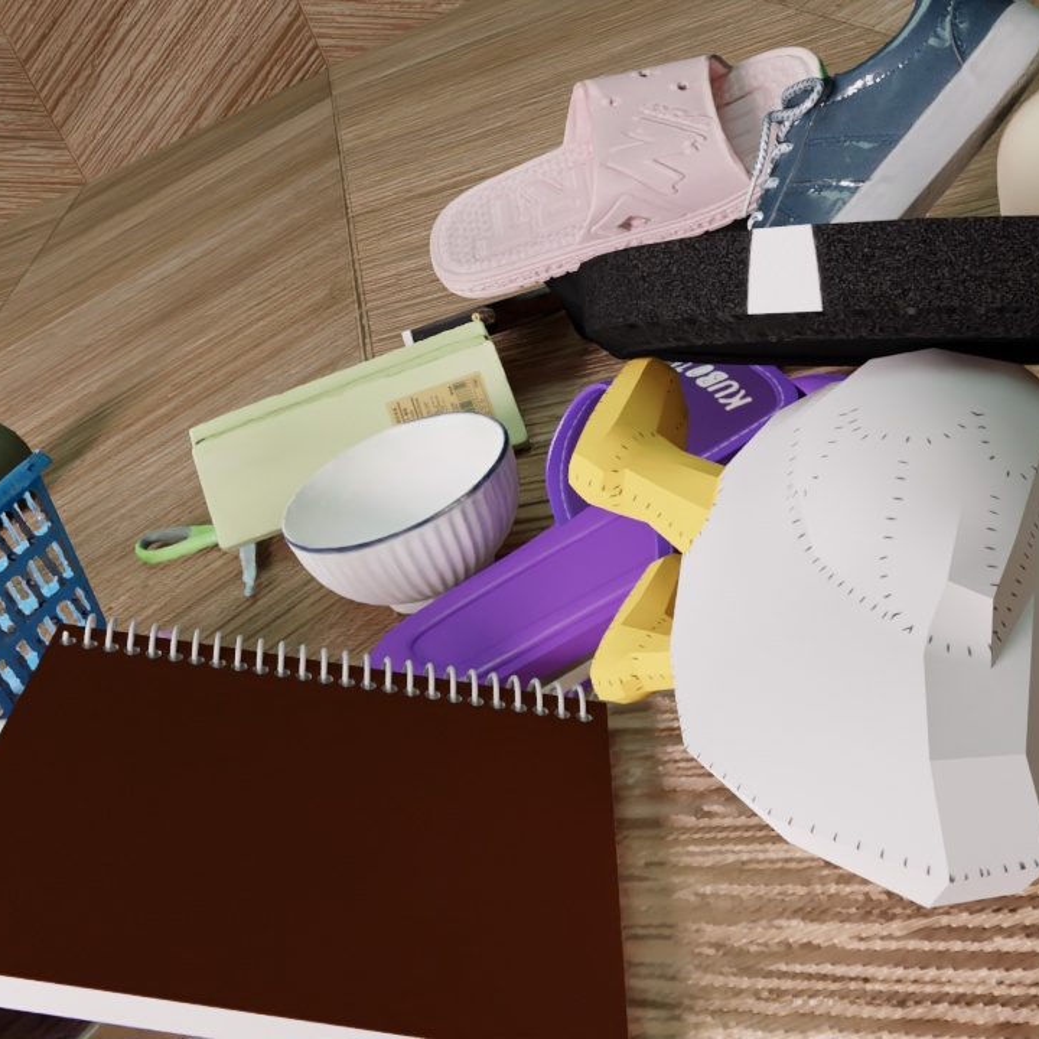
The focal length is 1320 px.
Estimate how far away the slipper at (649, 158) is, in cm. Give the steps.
Edges: (466, 190), (822, 75)
Actual size parallel to the image plane ≈ 20.6 cm
Apparent size = sqrt((822 - 466)^2 + (190 - 75)^2) = 374 px
Distance = focal length * actual size / apparent size = 1320 * 20.6 / 374 = 72.7 cm
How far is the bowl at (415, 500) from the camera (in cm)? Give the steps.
Edges: (303, 567), (508, 437)
Actual size parallel to the image plane ≈ 11.8 cm
Apparent size = sqrt((508 - 303)^2 + (567 - 437)^2) = 243 px
Distance = focal length * actual size / apparent size = 1320 * 11.8 / 243 = 64.1 cm
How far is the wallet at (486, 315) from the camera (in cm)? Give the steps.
Edges: (406, 345), (557, 297)
Actual size parallel to the image plane ≈ 10.2 cm
Apparent size = sqrt((557 - 406)^2 + (345 - 297)^2) = 158 px
Distance = focal length * actual size / apparent size = 1320 * 10.2 / 158 = 85.2 cm
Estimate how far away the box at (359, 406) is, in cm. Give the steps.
Edges: (203, 491), (508, 378)
Actual size parallel to the image plane ≈ 19.3 cm
Apparent size = sqrt((508 - 203)^2 + (491 - 378)^2) = 325 px
Distance = focal length * actual size / apparent size = 1320 * 19.3 / 325 = 78.4 cm
